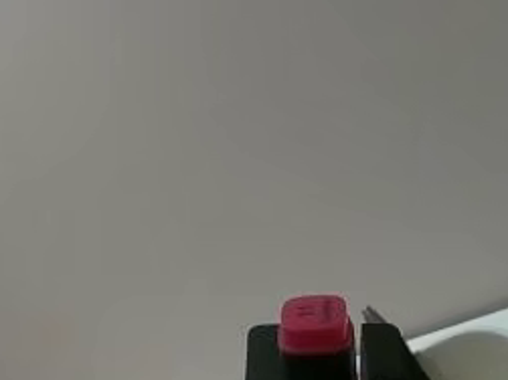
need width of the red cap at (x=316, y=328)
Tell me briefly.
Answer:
About 13 millimeters, judging by the image.
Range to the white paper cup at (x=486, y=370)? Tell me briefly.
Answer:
307 millimeters.
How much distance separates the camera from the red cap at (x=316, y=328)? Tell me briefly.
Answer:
Maybe 147 millimeters.
